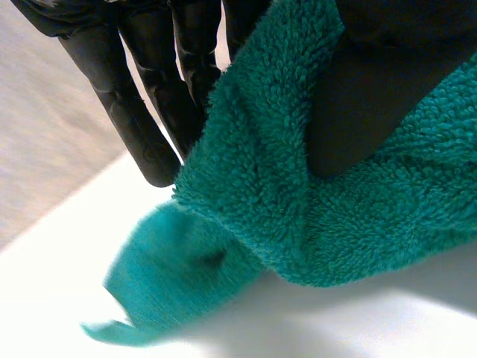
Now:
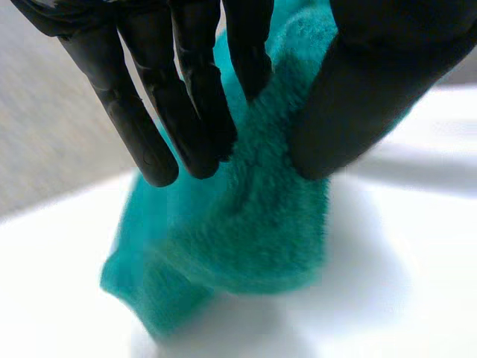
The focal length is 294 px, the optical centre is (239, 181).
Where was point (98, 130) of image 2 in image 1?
[0, 163]
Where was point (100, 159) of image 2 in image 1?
[18, 199]
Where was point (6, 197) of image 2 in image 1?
out of view
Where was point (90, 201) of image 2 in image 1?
[24, 256]
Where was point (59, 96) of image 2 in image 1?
out of view
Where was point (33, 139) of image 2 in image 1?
out of view
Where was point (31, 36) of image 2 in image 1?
out of view
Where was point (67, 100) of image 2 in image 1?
out of view
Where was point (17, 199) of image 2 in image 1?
out of view
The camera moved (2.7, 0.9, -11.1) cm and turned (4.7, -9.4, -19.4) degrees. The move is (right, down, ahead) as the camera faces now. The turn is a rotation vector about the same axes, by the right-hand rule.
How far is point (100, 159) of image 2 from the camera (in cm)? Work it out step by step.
Same point in image 1: (18, 199)
Lens distortion: small
Without the rotation = (18, 199) rotated by (-4.7, 9.4, 19.4) degrees = (87, 160)
Shift in x = 87 - 100 = -13 px
Pixels from centre = 87 - 239 = -152 px
Depth = (focal length * move right - pixels from centre * move ahead) / shift = (294 * 2.7 - (-152) * (-11.1)) / (-13) = (793.8 - 1687.2) / (-13) = -893.4 / (-13) = 68.7 cm
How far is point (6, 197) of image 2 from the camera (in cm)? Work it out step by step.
Same point in image 1: out of view, so can't triangulate
Depth by eye ~ 61.1 cm
